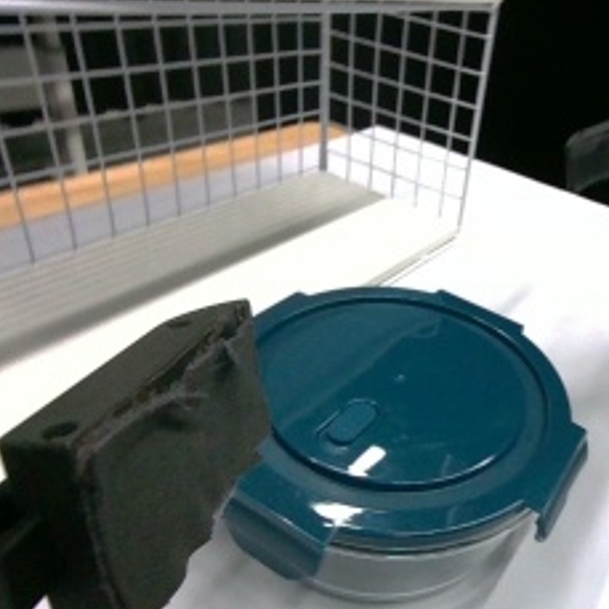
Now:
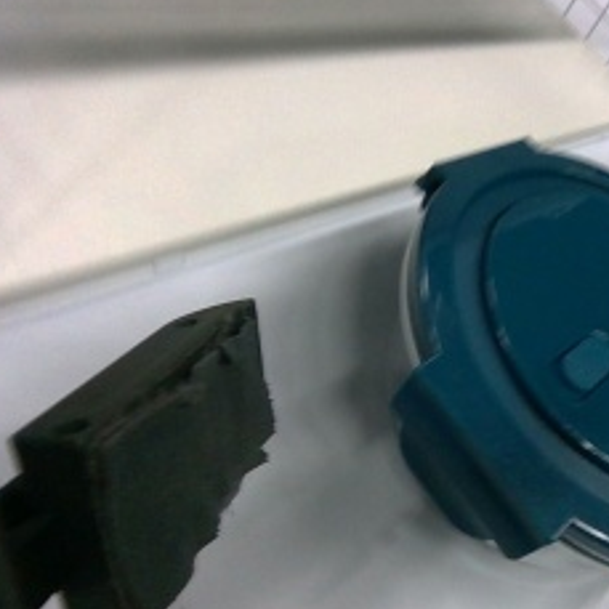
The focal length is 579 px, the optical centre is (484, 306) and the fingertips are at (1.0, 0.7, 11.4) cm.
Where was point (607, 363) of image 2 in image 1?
[368, 417]
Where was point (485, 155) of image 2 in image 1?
[270, 310]
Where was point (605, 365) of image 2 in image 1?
[366, 419]
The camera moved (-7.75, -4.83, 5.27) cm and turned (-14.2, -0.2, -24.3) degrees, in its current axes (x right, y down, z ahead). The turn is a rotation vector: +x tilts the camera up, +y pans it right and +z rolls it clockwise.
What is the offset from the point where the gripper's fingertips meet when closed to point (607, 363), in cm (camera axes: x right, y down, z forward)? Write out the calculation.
Match in image 1: (368, 417)
Lens distortion: small
Without the rotation = (368, 417) rotated by (14.2, 0.2, 24.3) degrees = (366, 220)
Parallax in x = 366 - 607 = -241 px
Pixels from centre = 366 - 484 = -118 px
Depth = (focal length × move right - pixels from centre × move ahead) / parallax = (579 × (-7.75) - (-118) × 5.27) / (-241) = (-4487.25 - (-621.86)) / (-241) = -3865.39 / (-241) = 16.0 cm
Right of the camera = (x - centre x) × depth / focal length = (607 - 484) × 16.0 / 579 = 3.4 cm
Down from the camera = (y - centre y) × depth / focal length = (363 - 306) × 16.0 / 579 = 1.6 cm
From the fingertips = (right, down, depth) - fingertips = (3.4, 1.6, 16.0) - (1.0, 0.7, 11.4) = (2.4, 0.9, 4.6) cm
Between the fingers? no
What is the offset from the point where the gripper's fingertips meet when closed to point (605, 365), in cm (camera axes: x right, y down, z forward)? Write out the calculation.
Match in image 1: (366, 419)
Lens distortion: small
Without the rotation = (366, 419) rotated by (14.2, 0.2, 24.3) degrees = (363, 221)
Parallax in x = 363 - 605 = -242 px
Pixels from centre = 363 - 484 = -121 px
Depth = (focal length × move right - pixels from centre × move ahead) / parallax = (579 × (-7.75) - (-121) × 5.27) / (-242) = (-4487.25 - (-637.67)) / (-242) = -3849.58 / (-242) = 15.9 cm
Right of the camera = (x - centre x) × depth / focal length = (605 - 484) × 15.9 / 579 = 3.3 cm
Down from the camera = (y - centre y) × depth / focal length = (365 - 306) × 15.9 / 579 = 1.6 cm
From the fingertips = (right, down, depth) - fingertips = (3.3, 1.6, 15.9) - (1.0, 0.7, 11.4) = (2.3, 0.9, 4.5) cm
Between the fingers? no
